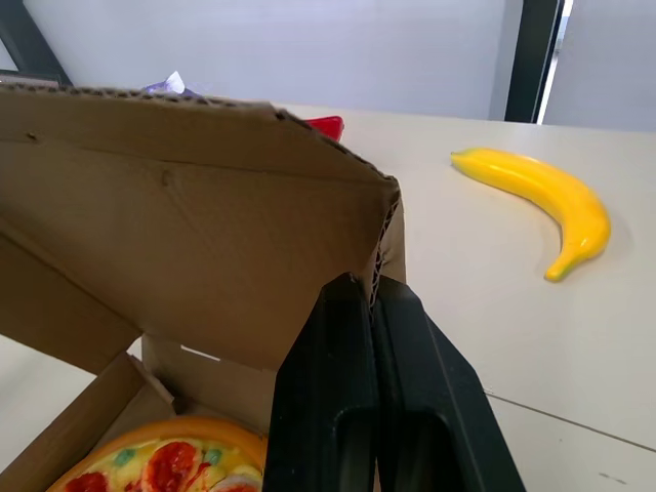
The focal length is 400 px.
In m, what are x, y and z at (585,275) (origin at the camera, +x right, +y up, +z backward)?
(0.200, -0.023, -0.314)

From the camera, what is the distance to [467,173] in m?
0.44

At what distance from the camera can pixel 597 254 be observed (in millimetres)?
328

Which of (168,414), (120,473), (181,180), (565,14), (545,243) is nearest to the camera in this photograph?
(181,180)

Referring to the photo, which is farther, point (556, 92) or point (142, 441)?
point (556, 92)

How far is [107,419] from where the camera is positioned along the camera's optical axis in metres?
0.27

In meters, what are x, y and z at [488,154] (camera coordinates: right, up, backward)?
(0.166, 0.097, -0.422)

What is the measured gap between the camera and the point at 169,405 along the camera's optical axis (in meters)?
0.27

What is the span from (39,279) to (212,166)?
0.17m

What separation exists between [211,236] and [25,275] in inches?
5.69

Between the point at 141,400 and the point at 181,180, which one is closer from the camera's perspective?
the point at 181,180

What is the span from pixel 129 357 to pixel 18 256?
0.328 ft

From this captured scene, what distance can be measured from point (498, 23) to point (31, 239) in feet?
2.29

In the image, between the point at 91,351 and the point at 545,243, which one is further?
the point at 545,243

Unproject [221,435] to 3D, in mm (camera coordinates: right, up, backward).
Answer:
(-63, -109, -231)

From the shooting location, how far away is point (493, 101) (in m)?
0.70

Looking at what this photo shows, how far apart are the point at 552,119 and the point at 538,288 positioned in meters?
0.51

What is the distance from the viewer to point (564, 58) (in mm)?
635

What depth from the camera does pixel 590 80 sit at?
2.086 ft

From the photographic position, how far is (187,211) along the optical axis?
11.8cm

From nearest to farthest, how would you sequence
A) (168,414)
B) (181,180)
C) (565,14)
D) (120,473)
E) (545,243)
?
(181,180) → (120,473) → (168,414) → (545,243) → (565,14)

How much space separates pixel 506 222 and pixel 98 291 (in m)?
0.33

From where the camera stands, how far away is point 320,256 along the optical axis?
107 millimetres
